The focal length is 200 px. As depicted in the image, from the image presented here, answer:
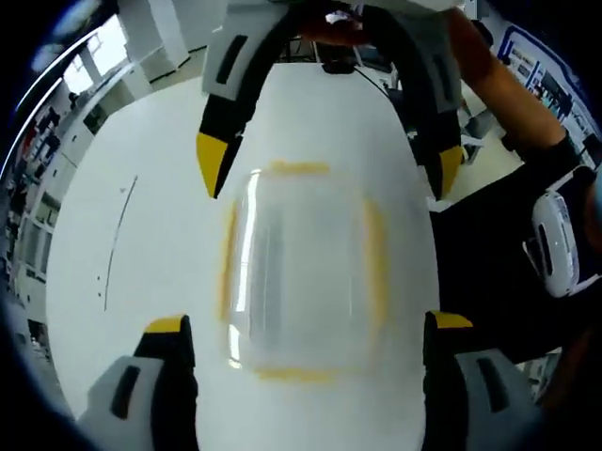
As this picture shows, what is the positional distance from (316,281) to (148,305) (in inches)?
10.24

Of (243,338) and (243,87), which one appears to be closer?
(243,87)

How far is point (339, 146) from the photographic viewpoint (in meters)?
0.314

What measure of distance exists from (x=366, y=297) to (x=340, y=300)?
3.2cm

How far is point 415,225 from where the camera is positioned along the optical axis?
26.0 centimetres

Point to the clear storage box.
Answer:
(301, 272)

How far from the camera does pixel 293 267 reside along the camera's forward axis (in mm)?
240

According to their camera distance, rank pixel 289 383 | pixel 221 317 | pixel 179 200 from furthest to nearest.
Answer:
pixel 179 200
pixel 221 317
pixel 289 383

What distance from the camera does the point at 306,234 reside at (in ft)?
0.842

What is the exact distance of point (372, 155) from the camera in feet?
1.011

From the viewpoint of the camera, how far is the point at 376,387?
17.6 centimetres

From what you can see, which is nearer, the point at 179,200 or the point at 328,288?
the point at 328,288

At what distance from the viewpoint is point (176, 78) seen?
1.931m

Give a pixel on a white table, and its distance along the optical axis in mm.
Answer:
(141, 282), 225 mm

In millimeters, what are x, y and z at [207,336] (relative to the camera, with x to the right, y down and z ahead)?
(-127, 144, 203)

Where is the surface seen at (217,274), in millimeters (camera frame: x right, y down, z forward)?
(-115, 65, 235)

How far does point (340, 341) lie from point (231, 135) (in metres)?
0.231

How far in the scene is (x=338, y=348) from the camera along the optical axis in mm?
201

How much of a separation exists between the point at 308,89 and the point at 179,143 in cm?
31.6
